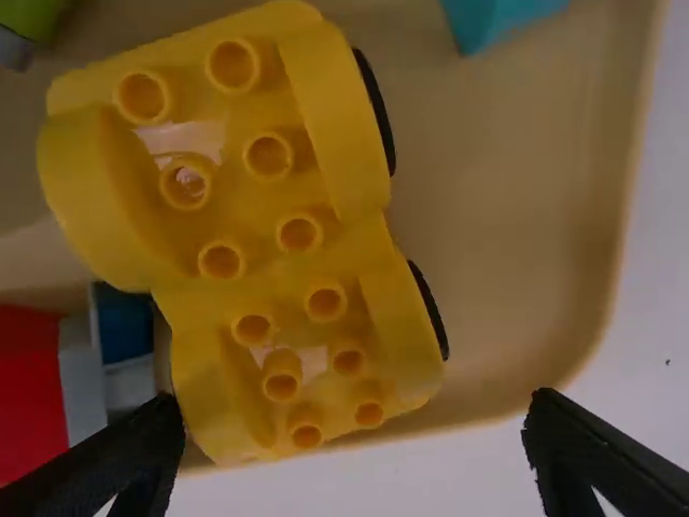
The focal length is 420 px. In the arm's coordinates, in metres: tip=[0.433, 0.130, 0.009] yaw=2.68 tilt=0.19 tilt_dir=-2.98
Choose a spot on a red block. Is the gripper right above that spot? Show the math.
Red block: at (29, 389)
Where the gripper would land: (355, 413)
Offset right in the picture ≈ -0.073 m
Offset up in the picture ≈ 0.007 m
Picture right, in the arm's axes = (cos(yaw), sin(yaw)) = (cos(2.68), sin(2.68)) = (-0.895, 0.445)
Picture up, in the arm's axes = (-sin(yaw), cos(yaw)) = (-0.445, -0.895)
Move = offset right * picture right + offset up * picture up = -0.073 * (-0.895, 0.445) + 0.007 * (-0.445, -0.895) = (0.062, -0.039) m
Goal = tip + move = (0.433, 0.130) + (0.062, -0.039) = (0.495, 0.091) m
Distance to move = sqrt(0.062^2 + (-0.039)^2) = 0.073 m
Lined up (within 0.02 m)? 0.073 >= 0.02, so no
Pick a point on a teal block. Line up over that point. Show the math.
Teal block: at (495, 18)
Where the gripper would land: (355, 413)
Offset right in the picture ≈ 0.030 m
Offset up in the picture ≈ 0.082 m
Picture right, in the arm's axes = (cos(yaw), sin(yaw)) = (cos(2.68), sin(2.68)) = (-0.895, 0.445)
Picture up, in the arm's axes = (-sin(yaw), cos(yaw)) = (-0.445, -0.895)
Move = offset right * picture right + offset up * picture up = 0.030 * (-0.895, 0.445) + 0.082 * (-0.445, -0.895) = (-0.063, -0.060) m
Goal = tip + move = (0.433, 0.130) + (-0.063, -0.060) = (0.370, 0.070) m
Distance to move = sqrt((-0.063)^2 + (-0.060)^2) = 0.087 m
Lined up already (within 0.02 m)? 0.087 >= 0.02, so no
